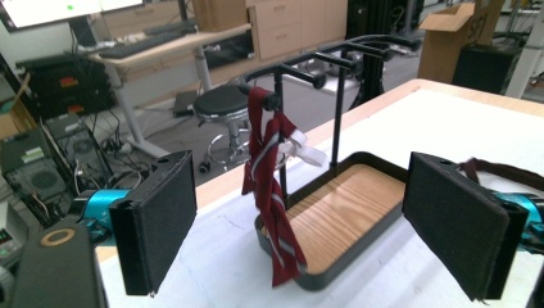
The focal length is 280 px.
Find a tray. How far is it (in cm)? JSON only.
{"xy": [344, 207], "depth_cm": 33.5}
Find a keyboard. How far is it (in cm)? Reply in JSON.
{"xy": [119, 51], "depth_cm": 120.3}
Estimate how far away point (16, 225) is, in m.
1.195
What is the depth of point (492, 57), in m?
1.787
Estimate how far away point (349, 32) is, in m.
3.524
